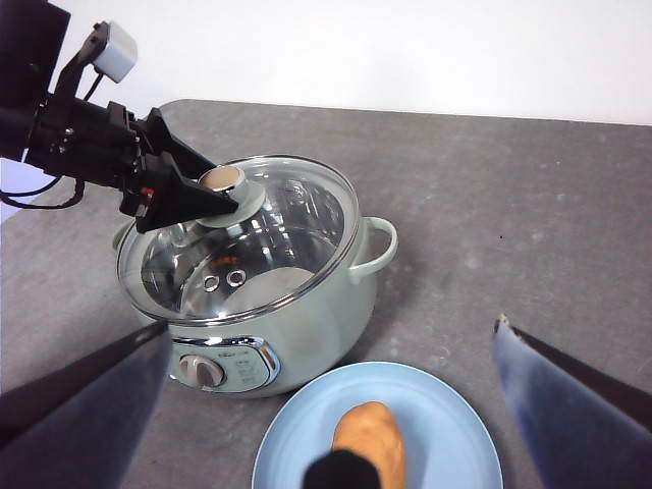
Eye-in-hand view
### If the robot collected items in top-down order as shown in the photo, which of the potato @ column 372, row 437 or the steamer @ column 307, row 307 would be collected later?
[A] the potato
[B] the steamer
A

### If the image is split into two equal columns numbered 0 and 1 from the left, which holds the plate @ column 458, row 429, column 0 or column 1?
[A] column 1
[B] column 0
A

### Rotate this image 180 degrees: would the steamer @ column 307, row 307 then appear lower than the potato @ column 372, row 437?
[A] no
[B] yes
B

